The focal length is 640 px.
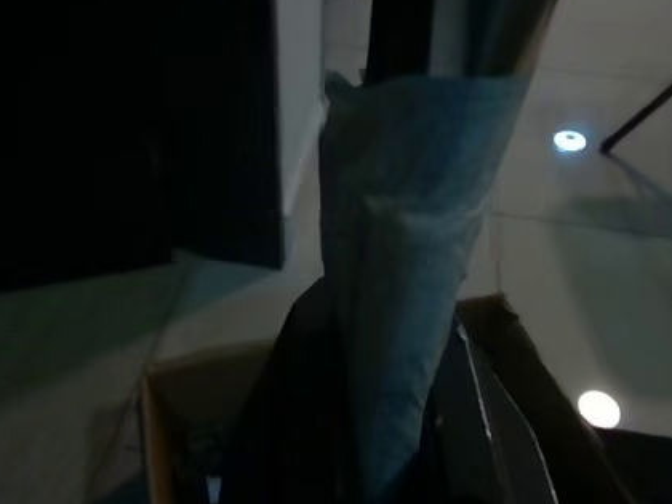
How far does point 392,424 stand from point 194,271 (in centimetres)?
102.5

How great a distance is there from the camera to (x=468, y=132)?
8.1cm

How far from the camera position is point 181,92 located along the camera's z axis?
0.841 m

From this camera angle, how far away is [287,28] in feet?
2.810

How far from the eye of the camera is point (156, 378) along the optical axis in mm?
734

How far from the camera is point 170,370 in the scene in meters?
0.731

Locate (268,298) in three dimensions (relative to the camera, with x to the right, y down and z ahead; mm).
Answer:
(-111, 74, 1028)

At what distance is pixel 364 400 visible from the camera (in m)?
0.067

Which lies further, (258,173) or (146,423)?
(258,173)

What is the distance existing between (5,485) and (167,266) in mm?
396

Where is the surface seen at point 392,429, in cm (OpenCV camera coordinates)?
(0.6, 1.8, 6.7)

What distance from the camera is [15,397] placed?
0.890 m

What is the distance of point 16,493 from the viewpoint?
81.5cm

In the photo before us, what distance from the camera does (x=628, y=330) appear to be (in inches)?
39.65

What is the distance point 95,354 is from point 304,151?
486 mm

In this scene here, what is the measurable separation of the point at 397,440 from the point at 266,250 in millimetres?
983

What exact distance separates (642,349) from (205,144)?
0.722 m

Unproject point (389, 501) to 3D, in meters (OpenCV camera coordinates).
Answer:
(0.006, 0.027, 0.070)

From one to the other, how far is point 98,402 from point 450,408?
0.912 m
